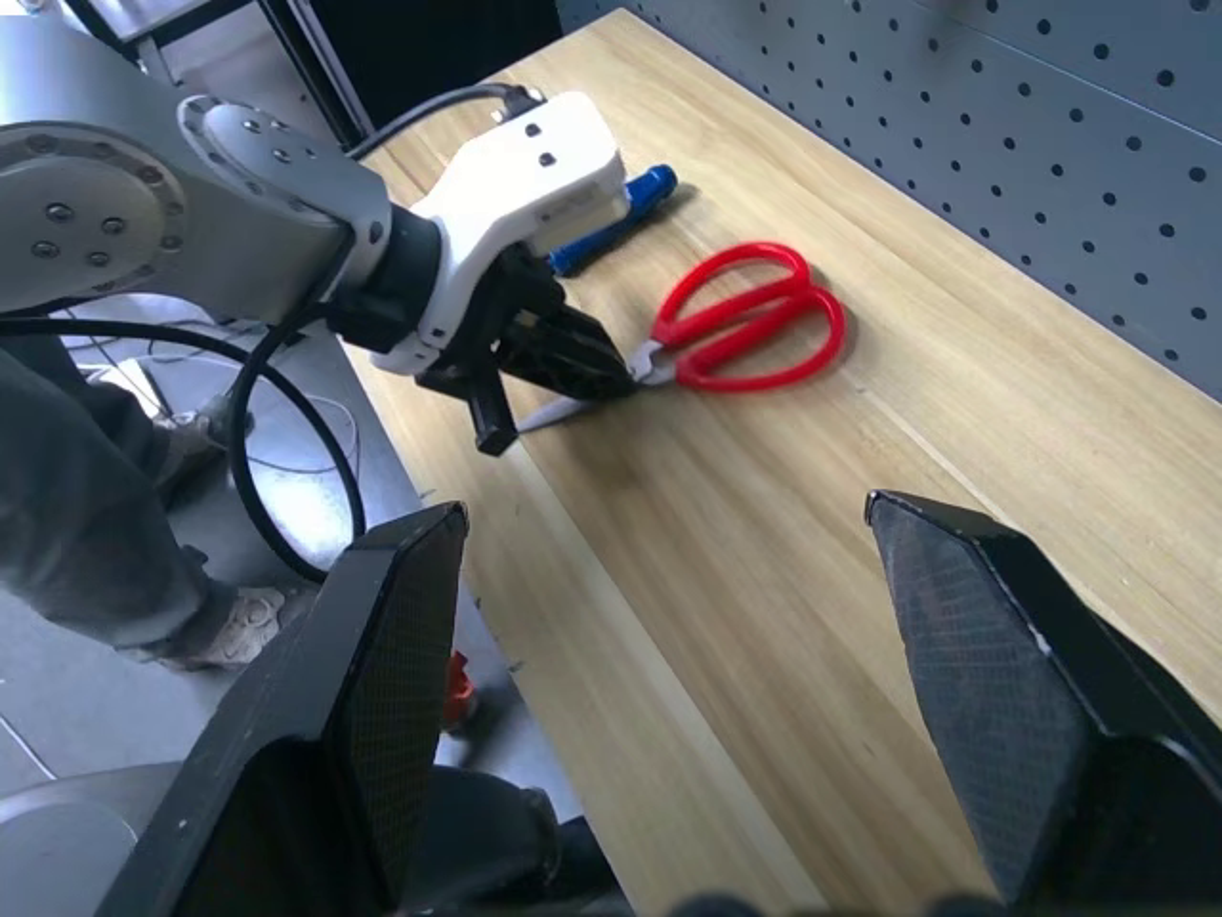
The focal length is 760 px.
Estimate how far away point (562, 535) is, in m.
0.329
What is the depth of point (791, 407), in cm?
33.7
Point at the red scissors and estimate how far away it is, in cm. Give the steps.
Location: (690, 363)
Opposite edges: (657, 318), (844, 318)
Size in the image = 844 - 657 = 187 px
True size ≈ 9.0 cm
Distance = focal length × true size / size in the image = 760 × 9.0 / 187 = 36.6 cm
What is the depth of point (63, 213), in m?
0.188
